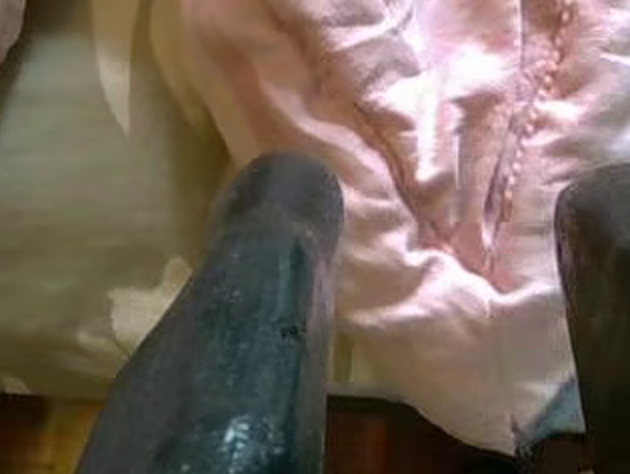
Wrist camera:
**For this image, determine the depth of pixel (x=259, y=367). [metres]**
0.062 metres

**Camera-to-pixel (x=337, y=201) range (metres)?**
0.100 metres

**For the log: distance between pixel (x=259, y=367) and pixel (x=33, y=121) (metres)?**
0.208 metres

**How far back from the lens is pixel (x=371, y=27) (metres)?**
0.208 metres

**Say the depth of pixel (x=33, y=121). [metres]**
0.249 metres

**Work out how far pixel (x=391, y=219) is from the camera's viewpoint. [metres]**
0.216 metres

